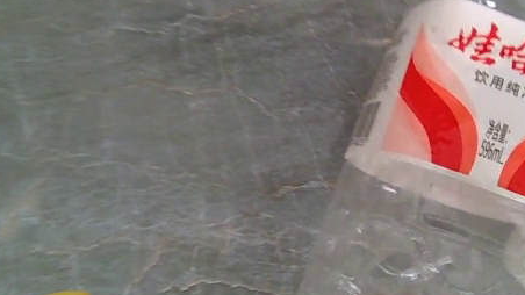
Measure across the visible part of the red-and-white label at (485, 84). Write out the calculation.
True size ≈ 4.6 cm
Edge pixels: (461, 176), (504, 14)
Apparent size = √((504 - 461)² + (176 - 14)²) = 168 px
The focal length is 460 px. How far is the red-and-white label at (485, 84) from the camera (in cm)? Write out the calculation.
Distance from the camera = focal length · true size / apparent size = 460 · 4.6 / 168 = 12.6 cm
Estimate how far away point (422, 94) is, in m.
0.124
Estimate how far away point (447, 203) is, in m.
0.120
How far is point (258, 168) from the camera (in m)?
0.171
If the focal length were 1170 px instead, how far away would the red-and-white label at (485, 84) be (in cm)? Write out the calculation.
Distance from the camera = focal length · true size / apparent size = 1170 · 4.6 / 168 = 32.0 cm
